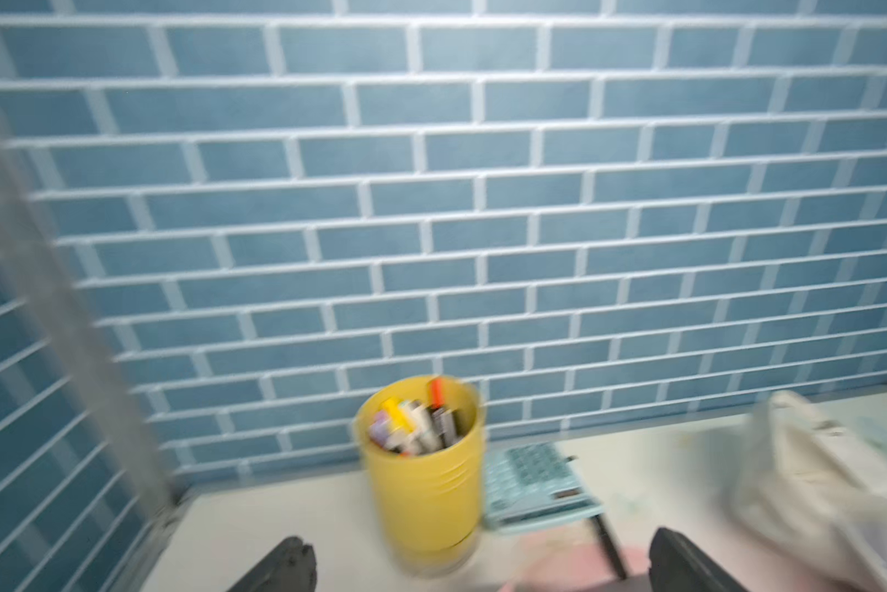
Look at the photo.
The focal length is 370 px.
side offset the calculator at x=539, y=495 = right 64 millimeters
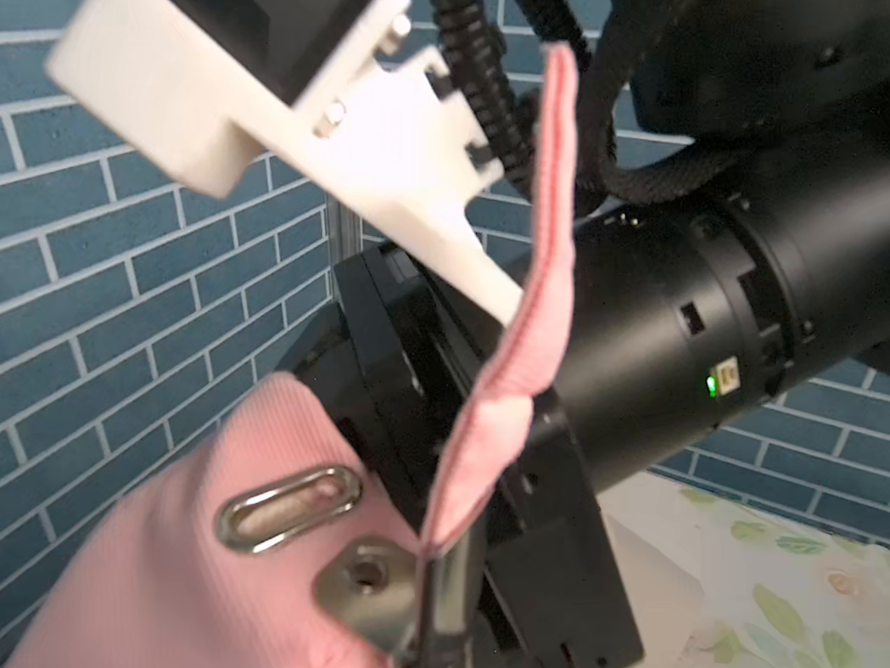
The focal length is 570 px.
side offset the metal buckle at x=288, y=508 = left 25 millimeters
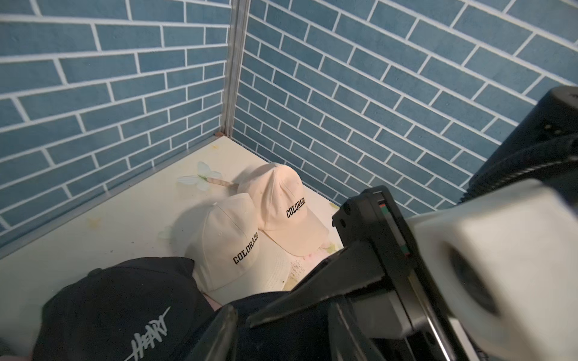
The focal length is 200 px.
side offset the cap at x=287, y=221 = right 14 millimeters
